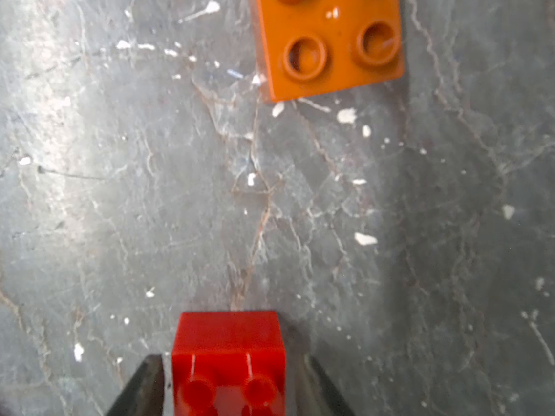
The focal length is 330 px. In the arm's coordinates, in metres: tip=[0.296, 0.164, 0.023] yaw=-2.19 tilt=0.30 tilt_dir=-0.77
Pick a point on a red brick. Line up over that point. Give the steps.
Red brick: at (229, 376)
Where the gripper would land: (236, 371)
Offset right in the image ≈ -0.003 m
Offset up in the image ≈ 0.002 m
Image right, in the arm's axes = (cos(yaw), sin(yaw)) = (cos(-2.19), sin(-2.19)) = (-0.580, -0.814)
Image up, in the arm's axes = (-sin(yaw), cos(yaw)) = (0.814, -0.580)
Move = offset right × image right + offset up × image up = -0.003 × (-0.580, -0.814) + 0.002 × (0.814, -0.580) = (0.003, 0.001) m
Goal = tip + move = (0.296, 0.164) + (0.003, 0.001) = (0.299, 0.165) m
Length of the move = √(0.003² + 0.001²) = 0.003 m
Lined up to begin with (within 0.02 m)? 0.003 < 0.02, so yes
